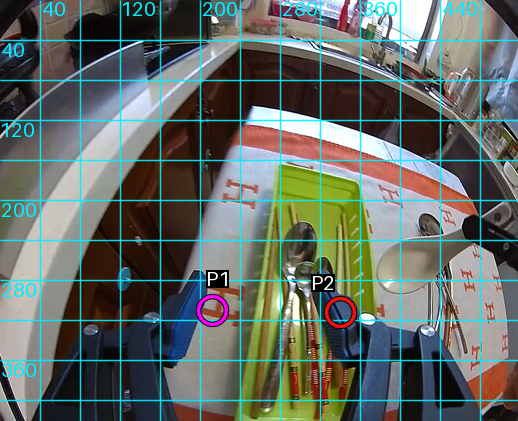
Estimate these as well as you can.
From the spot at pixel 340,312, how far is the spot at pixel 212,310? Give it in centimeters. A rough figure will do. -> Approx. 16 centimetres
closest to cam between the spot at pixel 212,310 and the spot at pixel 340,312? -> The spot at pixel 340,312
